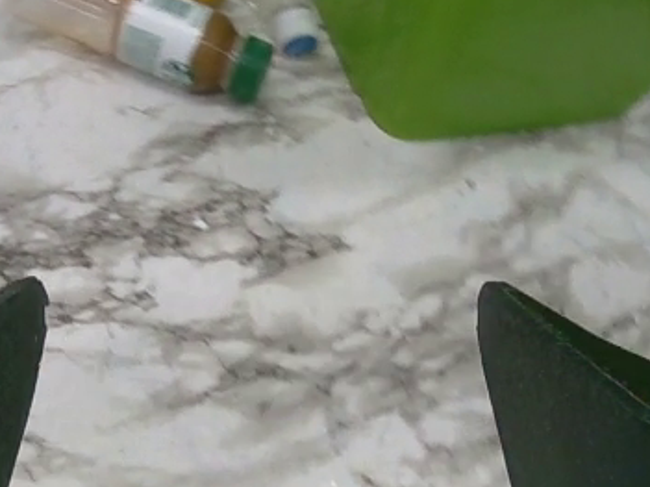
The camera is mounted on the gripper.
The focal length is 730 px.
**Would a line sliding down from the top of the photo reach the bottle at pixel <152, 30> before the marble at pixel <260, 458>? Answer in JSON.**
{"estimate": "yes"}

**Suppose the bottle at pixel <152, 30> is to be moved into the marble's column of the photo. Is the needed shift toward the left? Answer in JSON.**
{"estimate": "no"}

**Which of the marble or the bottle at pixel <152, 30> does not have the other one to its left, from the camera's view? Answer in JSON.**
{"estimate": "the bottle"}

